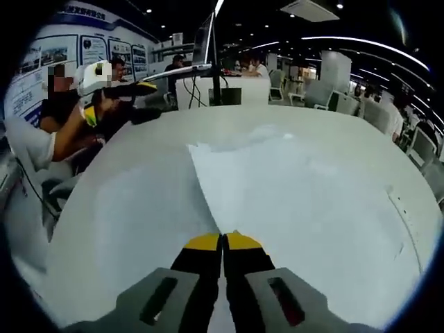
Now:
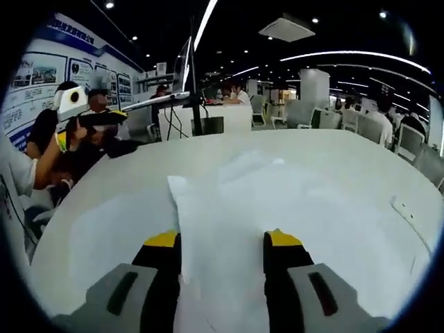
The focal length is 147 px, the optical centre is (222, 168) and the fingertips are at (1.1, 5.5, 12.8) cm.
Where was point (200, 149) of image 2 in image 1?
[219, 118]
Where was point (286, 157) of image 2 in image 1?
[297, 133]
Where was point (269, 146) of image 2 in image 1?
[283, 121]
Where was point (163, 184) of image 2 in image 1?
[183, 150]
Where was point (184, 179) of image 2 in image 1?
[203, 145]
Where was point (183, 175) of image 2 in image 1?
[202, 141]
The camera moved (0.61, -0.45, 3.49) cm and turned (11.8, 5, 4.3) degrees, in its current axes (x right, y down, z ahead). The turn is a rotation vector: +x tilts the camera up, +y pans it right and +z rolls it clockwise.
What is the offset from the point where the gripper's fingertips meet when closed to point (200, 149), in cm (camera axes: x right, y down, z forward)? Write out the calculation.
In image 1: (219, 118)
Lens distortion: small
Corrected for the turn = (219, 118) rotated by (-11.8, -5, -4.3) degrees = (204, 151)
Disparity in x = 204 − 200 = 4 px, too small to triangulate
Depth ≈ 34.0 cm
Right of the camera = (x − centre x) × depth ÷ focal length = (200 − 222) × 34.0 ÷ 147 = -5.1 cm
Down from the camera = (y − centre y) × depth ÷ focal length = (149 − 168) × 34.0 ÷ 147 = -4.4 cm
From the fingertips = (right, down, depth) − fingertips = (-5.1, -4.4, 34.0) − (1.1, 5.5, 12.8) = (-6.2, -9.9, 21.2) cm
Would the fingertips close on that exact spot? no
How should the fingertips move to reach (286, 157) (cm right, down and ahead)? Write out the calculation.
In image 1: (297, 133)
Lens distortion: too large to triangulate
Depth ≈ 27.7 cm
Right of the camera ≈ 13.2 cm
Down from the camera ≈ -2.2 cm
From the fingertips = (right, down, depth) − fingertips = (13.2, -2.2, 27.7) − (1.1, 5.5, 12.8) = (12.1, -7.7, 14.9) cm
Would the fingertips close on that exact spot? no
